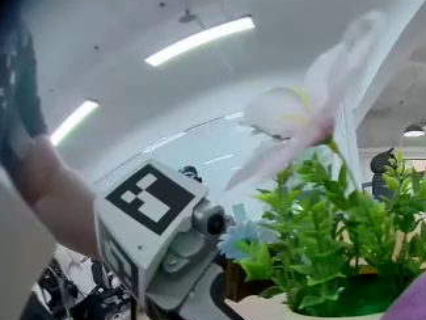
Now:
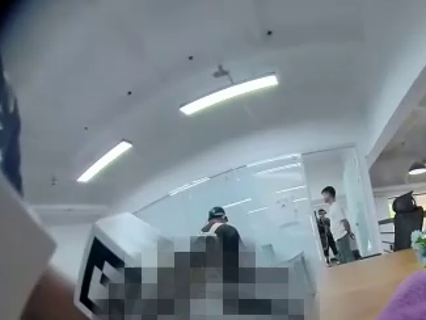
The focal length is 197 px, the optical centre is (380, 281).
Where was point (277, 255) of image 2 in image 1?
[248, 214]
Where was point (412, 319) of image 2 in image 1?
moved
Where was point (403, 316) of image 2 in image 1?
moved
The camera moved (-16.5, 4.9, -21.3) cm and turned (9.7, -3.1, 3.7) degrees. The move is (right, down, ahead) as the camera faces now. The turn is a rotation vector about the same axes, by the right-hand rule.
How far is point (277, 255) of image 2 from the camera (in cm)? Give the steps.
Same point in image 1: (248, 214)
Lens distortion: too large to triangulate
Depth: about 313.2 cm
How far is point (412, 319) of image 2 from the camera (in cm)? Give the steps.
Same point in image 1: it moved, so can't triangulate
Depth: about 10.2 cm
